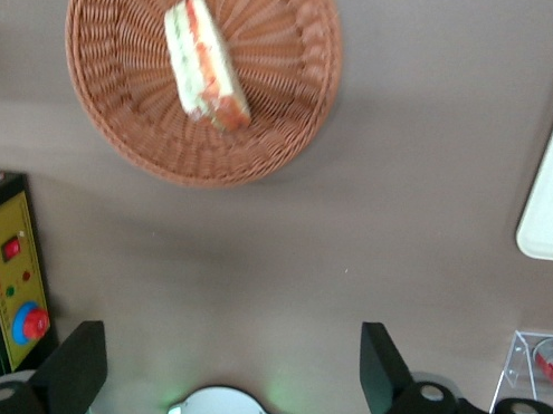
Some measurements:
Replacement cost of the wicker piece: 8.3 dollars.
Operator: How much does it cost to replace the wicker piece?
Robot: 8.3 dollars
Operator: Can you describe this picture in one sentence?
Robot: A round brown wicker basket holding what looks like a sandwich sits on a grey surface, with a yellow control panel at the left, a white object and a clear container at the right, and black gripper parts along the bottom.
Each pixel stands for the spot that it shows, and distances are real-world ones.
Operator: need distance the point at (513, 413) to the point at (172, 37)
Robot: About 44.5 centimetres.
Operator: From the viewpoint of this shot, is the point at (230, 358) under 40 centimetres away?
Robot: No.
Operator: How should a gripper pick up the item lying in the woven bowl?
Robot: Grip it gently by its sides so the soft layers don't get squashed.
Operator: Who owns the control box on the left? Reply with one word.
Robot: Unknown
Operator: Between the point at (26, 68) and the red button at (11, 249), what's the distance?
Robot: roughly 23.3 centimetres
Operator: Guess how far the red button at (11, 249) is from the lens.
Robot: Maybe 56.0 centimetres.
